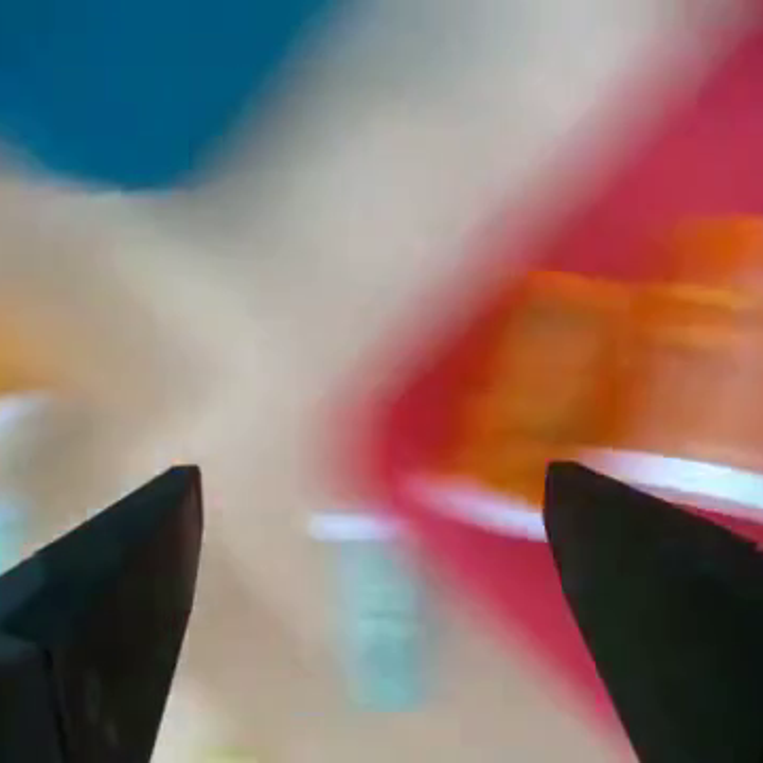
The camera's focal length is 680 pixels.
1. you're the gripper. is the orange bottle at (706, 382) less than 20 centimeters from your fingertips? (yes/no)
Yes
